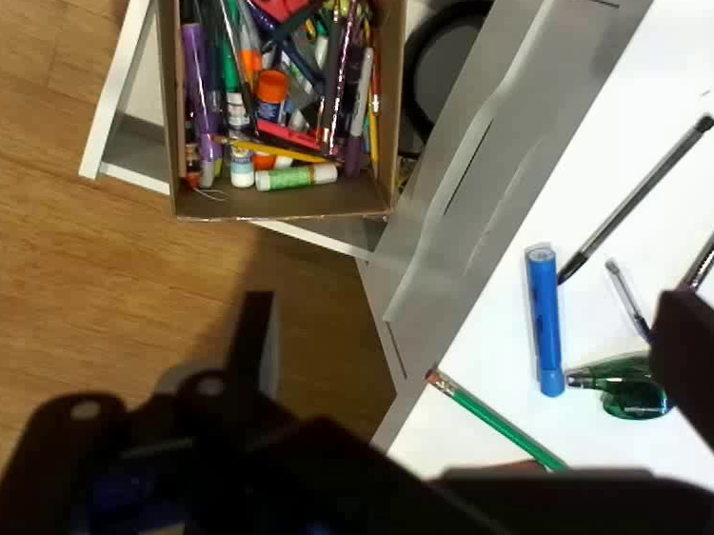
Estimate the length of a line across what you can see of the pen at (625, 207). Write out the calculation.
Real size ≈ 13.9 cm
Opposite edges: (557, 280), (710, 117)
Apparent size = √((710 - 557)² + (280 - 117)²) = 224 px
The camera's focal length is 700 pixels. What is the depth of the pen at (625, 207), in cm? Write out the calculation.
Distance = focal length × real size / apparent size = 700 × 13.9 / 224 = 43.4 cm
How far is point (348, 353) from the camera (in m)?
1.39
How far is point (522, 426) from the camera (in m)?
0.53
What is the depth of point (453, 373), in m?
0.51
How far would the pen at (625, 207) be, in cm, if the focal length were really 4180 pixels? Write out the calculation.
Distance = focal length × real size / apparent size = 4180 × 13.9 / 224 = 259.4 cm
